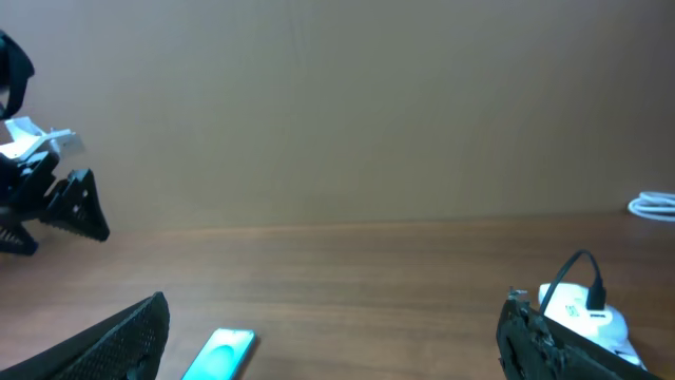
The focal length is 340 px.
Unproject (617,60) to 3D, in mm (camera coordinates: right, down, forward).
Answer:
(410, -186, 490)

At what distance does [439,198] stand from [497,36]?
290 mm

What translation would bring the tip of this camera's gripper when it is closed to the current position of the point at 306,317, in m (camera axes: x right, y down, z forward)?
(-0.040, 0.150, 0.398)

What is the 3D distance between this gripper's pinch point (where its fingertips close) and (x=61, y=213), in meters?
0.330

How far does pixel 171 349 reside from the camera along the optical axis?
48.1 centimetres

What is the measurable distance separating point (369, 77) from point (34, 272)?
85.2cm

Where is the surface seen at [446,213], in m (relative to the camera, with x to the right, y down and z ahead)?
(0.218, 0.048, 0.663)

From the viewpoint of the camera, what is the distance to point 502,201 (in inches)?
24.67

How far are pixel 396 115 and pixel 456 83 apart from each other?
0.108m

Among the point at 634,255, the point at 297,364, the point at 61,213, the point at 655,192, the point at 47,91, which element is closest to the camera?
the point at 61,213

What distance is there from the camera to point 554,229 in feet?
1.878

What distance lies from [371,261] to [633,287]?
1.162 ft

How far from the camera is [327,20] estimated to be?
54.4 centimetres

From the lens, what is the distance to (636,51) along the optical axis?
0.480 metres

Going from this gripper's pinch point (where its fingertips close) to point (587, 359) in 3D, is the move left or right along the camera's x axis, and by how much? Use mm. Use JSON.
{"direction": "right", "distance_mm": 47}

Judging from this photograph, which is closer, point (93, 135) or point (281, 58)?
point (281, 58)

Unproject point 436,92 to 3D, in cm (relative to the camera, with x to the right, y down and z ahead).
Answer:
(16.8, -15.9, 56.2)

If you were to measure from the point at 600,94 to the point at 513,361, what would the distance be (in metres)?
0.588

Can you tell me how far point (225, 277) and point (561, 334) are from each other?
0.612 meters

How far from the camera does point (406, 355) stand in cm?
40.6

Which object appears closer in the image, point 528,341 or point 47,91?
point 528,341

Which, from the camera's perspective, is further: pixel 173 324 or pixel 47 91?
pixel 47 91

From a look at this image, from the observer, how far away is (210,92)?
0.648 m

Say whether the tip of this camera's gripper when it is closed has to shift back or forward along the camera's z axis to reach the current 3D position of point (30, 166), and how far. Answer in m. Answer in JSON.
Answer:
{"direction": "forward", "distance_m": 0.218}

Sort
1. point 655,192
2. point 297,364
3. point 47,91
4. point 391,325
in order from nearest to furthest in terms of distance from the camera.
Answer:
point 297,364 → point 391,325 → point 655,192 → point 47,91

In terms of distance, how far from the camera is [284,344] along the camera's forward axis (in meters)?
0.454

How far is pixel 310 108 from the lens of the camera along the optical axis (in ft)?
2.041
